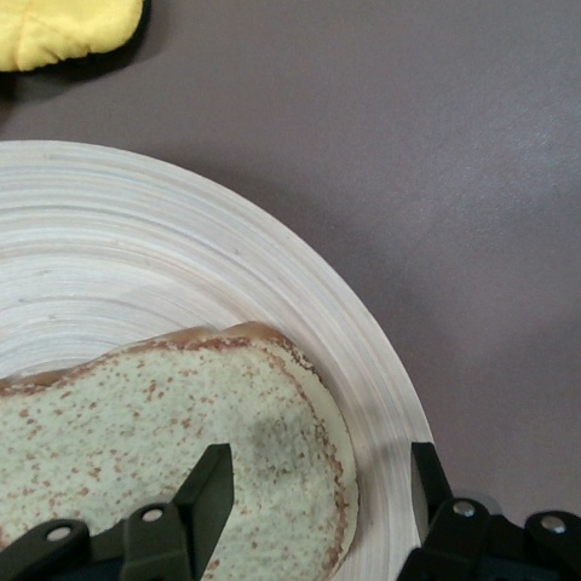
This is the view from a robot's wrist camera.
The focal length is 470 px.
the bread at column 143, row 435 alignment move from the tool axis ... left: 3 in / up: 0 in
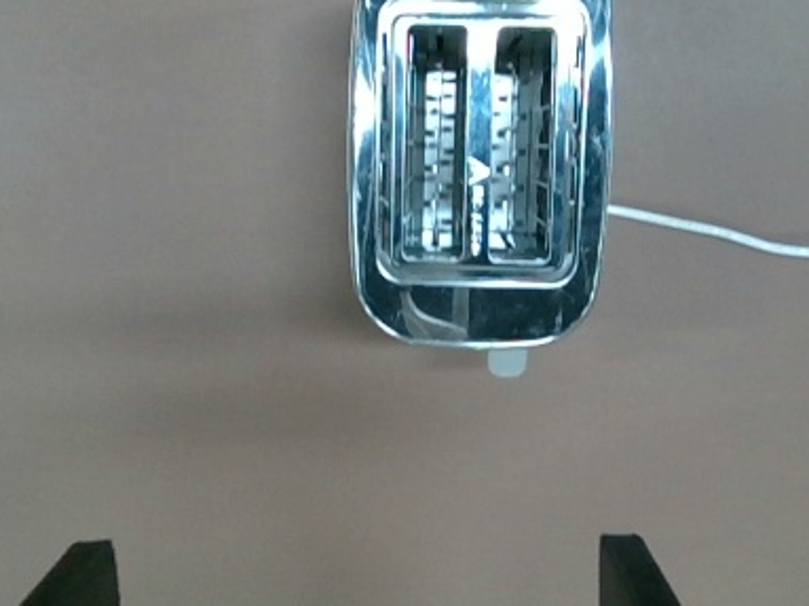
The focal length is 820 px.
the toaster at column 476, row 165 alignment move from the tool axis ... right: 2 in / up: 3 in
